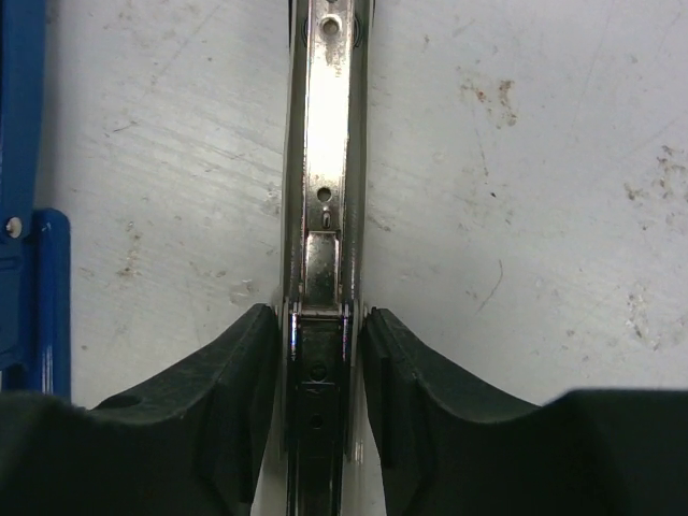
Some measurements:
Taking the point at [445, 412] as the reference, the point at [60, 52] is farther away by 8.4 cm.
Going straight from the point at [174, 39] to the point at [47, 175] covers 6.1 cm.
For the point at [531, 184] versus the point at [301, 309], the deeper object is the point at [531, 184].
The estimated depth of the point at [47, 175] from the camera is 15.0 cm.
